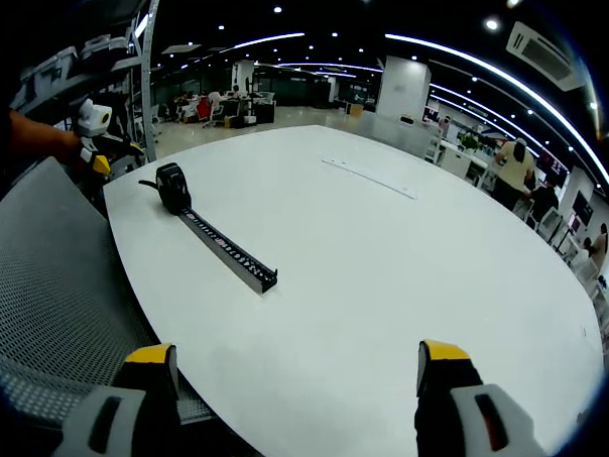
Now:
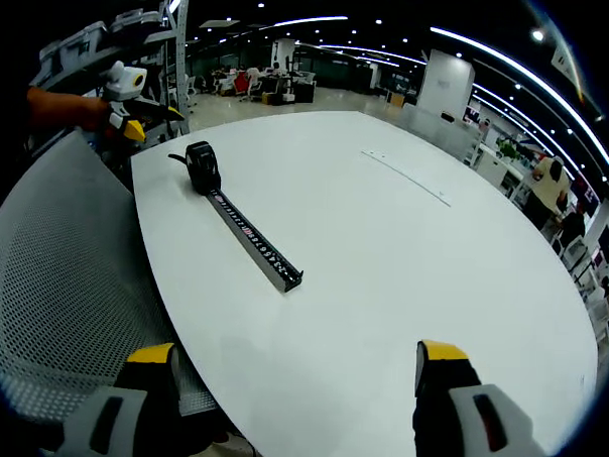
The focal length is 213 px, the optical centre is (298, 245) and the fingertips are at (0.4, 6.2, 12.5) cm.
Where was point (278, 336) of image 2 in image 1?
[262, 336]
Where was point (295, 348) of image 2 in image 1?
[280, 345]
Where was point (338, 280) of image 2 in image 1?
[312, 278]
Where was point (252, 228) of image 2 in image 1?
[225, 239]
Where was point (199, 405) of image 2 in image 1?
[195, 413]
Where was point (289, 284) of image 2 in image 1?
[265, 284]
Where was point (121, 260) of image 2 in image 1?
[100, 280]
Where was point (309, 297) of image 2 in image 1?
[287, 297]
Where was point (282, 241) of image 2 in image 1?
[255, 248]
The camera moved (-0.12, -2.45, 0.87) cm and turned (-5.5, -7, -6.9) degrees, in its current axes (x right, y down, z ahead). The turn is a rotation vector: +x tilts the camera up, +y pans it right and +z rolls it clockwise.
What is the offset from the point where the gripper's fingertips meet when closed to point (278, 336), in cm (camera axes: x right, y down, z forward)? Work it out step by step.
In image 1: (262, 336)
Lens distortion: small
Without the rotation = (262, 336) rotated by (5.5, 7, 6.9) degrees = (280, 308)
Parallax in y = 308 - 336 = -28 px
Pixels from centre = 308 - 245 = 63 px
Depth = (focal length * move down - pixels from centre * move ahead) / parallax = (213 * (-2.45) - 63 * 0.87) / (-28) = (-521.85 - 54.81) / (-28) = -576.66 / (-28) = 20.6 cm
Right of the camera ~ -2.0 cm
Down from the camera ~ 9.4 cm
Offset = (right, down, depth) - fingertips = (-2.0, 9.4, 20.6) - (0.4, 6.2, 12.5) = (-2.4, 3.2, 8.1) cm
Between the fingers? no
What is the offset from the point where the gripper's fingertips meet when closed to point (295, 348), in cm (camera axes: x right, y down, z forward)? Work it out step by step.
In image 1: (280, 345)
Lens distortion: small
Without the rotation = (280, 345) rotated by (5.5, 7, 6.9) degrees = (296, 319)
Parallax in y = 319 - 348 = -29 px
Pixels from centre = 319 - 245 = 74 px
Depth = (focal length * move down - pixels from centre * move ahead) / parallax = (213 * (-2.45) - 74 * 0.87) / (-29) = (-521.85 - 64.38) / (-29) = -586.23 / (-29) = 20.2 cm
Right of the camera ~ -0.2 cm
Down from the camera ~ 10.6 cm
Offset = (right, down, depth) - fingertips = (-0.2, 10.6, 20.2) - (0.4, 6.2, 12.5) = (-0.6, 4.4, 7.7) cm
Between the fingers? no
